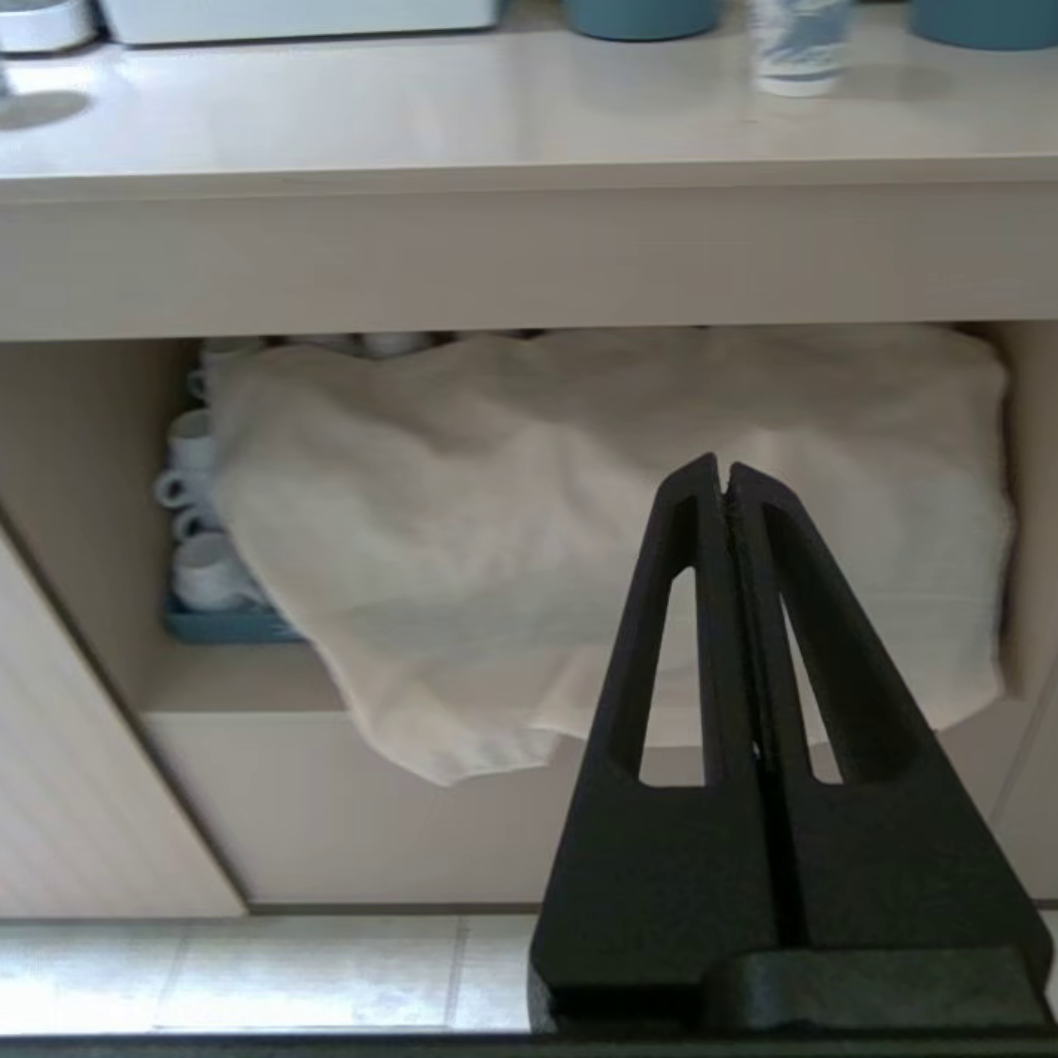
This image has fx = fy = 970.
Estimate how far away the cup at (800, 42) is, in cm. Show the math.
Physical size ≈ 5.6 cm
Endpoints: (752, 42), (846, 42)
Size in the image = 846 - 752 = 94 px
Distance = focal length · physical size / size in the image = 970 · 5.6 / 94 = 57.8 cm
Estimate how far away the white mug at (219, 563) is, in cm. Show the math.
Physical size ≈ 7.3 cm
Endpoints: (219, 534), (219, 611)
Size in the image = 611 - 534 = 77 px
Distance = focal length · physical size / size in the image = 970 · 7.3 / 77 = 92.0 cm
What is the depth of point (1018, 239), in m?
0.55
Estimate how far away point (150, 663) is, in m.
0.89
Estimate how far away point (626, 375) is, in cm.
86.2
